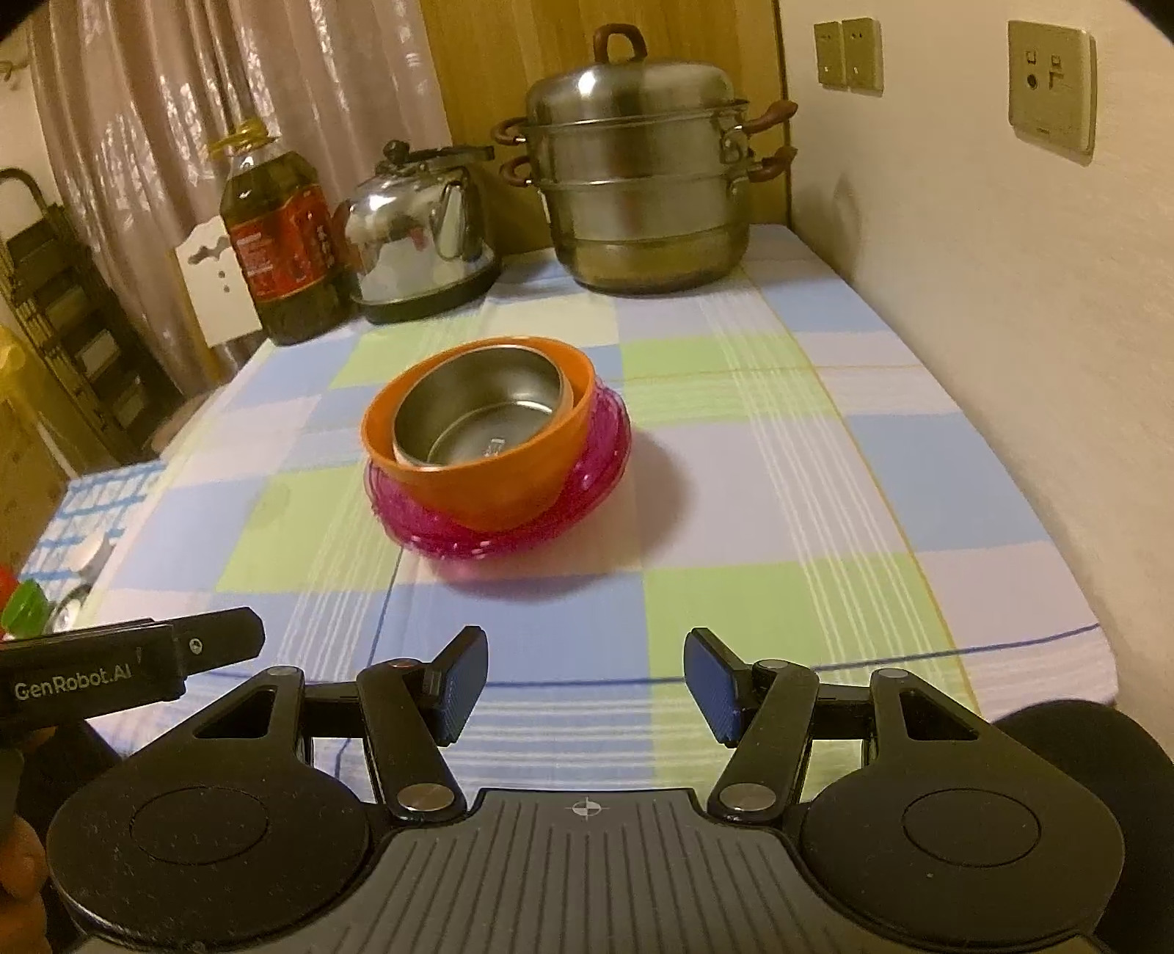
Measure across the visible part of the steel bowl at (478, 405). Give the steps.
Physical size ≈ 11.7 cm
Edges: (393, 447), (557, 366)
Size in the image = √((557 - 393)² + (447 - 366)²) = 183 px
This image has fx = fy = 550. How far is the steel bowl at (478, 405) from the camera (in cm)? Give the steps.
Depth = focal length × physical size / size in the image = 550 × 11.7 / 183 = 35.2 cm
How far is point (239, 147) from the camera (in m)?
0.53
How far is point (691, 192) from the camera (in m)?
0.52
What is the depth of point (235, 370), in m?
1.82
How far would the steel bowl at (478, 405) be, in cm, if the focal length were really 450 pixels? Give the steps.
Depth = focal length × physical size / size in the image = 450 × 11.7 / 183 = 28.8 cm
